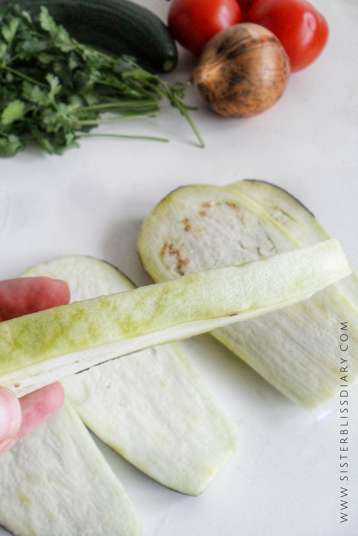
What depth would a depth sensor at the camera report for the onion at (242, 70)? Answer in mm.
Answer: Looking through the camera, the onion at (242, 70) is about 435 millimetres away.
How much distance separates the camera from the herb stem at (123, 136)? Answer in mm.
Answer: The camera sees the herb stem at (123, 136) at a depth of 470 millimetres.
Give the depth of the point at (114, 173) relative to the camera. Answer in mm.
Answer: The z-distance from the camera to the point at (114, 173) is 469 millimetres.
What distance is the point at (111, 433) from the camera at? Answer in mm.
Answer: In this image, the depth of the point at (111, 433) is roughly 384 millimetres.
Who's closer to the camera, the point at (173, 130) or the point at (240, 456)?
Answer: Measured from the camera, the closer of the point at (173, 130) and the point at (240, 456) is the point at (240, 456).
